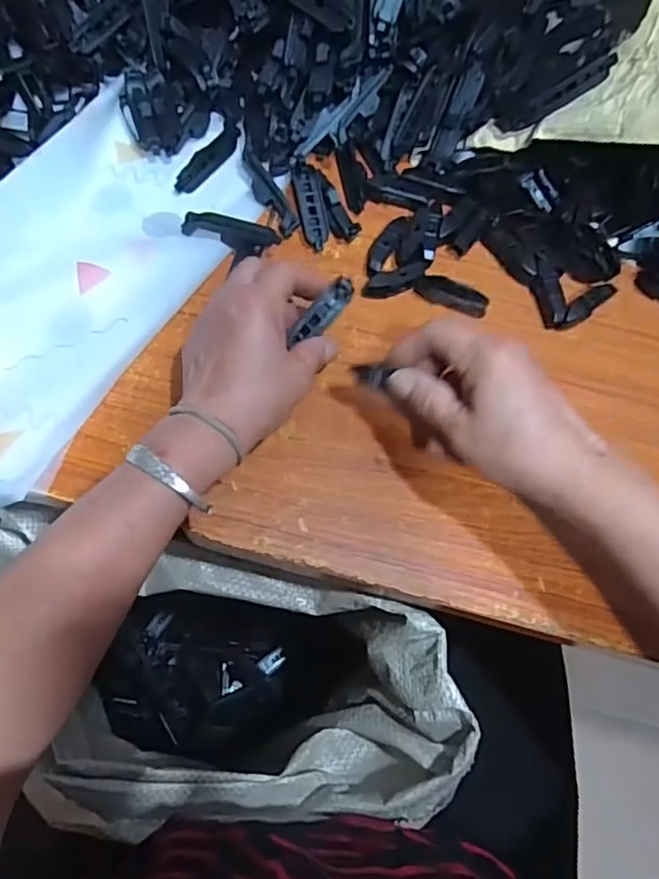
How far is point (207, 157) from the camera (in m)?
0.47
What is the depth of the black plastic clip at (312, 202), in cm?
45.5
